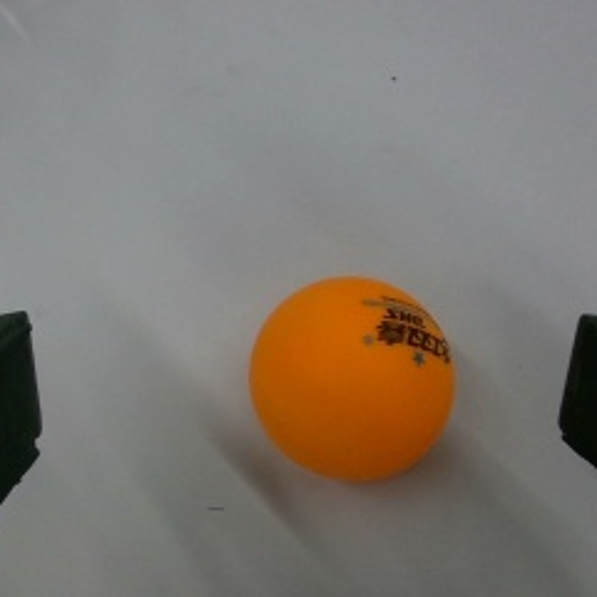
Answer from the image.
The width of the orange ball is 1.5 inches.
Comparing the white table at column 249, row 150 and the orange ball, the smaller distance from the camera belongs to the orange ball.
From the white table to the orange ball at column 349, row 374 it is 3.5 inches.
